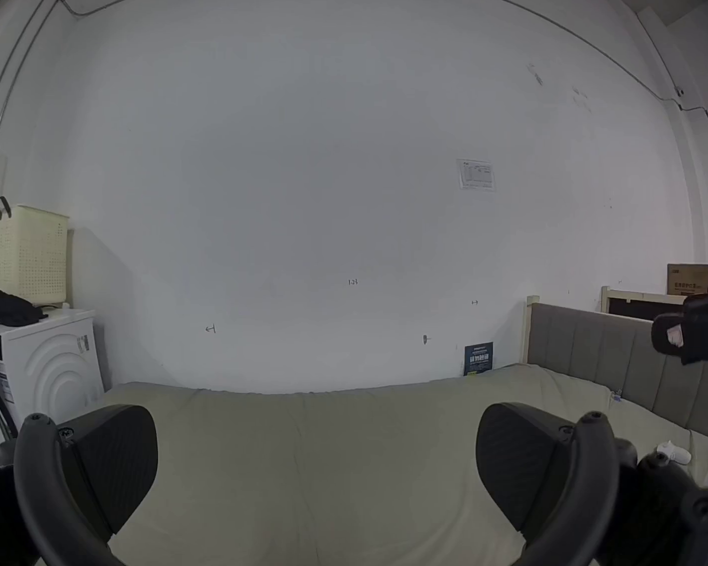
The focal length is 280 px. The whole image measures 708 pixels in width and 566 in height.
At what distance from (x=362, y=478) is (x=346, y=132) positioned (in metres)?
1.33

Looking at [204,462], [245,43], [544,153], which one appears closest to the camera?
[204,462]

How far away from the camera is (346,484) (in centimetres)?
58.2

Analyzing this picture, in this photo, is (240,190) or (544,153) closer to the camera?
(240,190)

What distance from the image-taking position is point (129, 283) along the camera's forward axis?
1073mm

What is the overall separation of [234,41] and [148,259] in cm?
127.8

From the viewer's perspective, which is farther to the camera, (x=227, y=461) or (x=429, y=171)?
(x=429, y=171)

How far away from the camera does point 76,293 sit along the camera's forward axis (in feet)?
3.33

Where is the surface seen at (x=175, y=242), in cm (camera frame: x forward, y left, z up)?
(110.6, 80.7, 18.2)

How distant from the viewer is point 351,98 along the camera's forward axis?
1.20 metres

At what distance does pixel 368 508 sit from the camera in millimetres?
500

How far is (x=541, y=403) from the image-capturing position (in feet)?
2.77

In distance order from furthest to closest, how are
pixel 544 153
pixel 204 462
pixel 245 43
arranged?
pixel 544 153, pixel 245 43, pixel 204 462

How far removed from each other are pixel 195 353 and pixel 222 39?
5.601 feet

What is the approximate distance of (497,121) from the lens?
4.339 ft

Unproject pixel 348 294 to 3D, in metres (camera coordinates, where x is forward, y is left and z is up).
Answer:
(1.236, 0.024, -0.050)

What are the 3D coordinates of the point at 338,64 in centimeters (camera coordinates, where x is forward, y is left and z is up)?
(117.7, 4.5, 112.1)

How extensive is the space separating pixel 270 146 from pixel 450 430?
1336 millimetres

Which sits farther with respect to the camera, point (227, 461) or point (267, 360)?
point (267, 360)

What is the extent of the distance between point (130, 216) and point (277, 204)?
0.75 meters

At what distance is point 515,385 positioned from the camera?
1.04m

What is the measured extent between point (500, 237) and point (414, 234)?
0.49 m

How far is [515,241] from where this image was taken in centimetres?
136.2
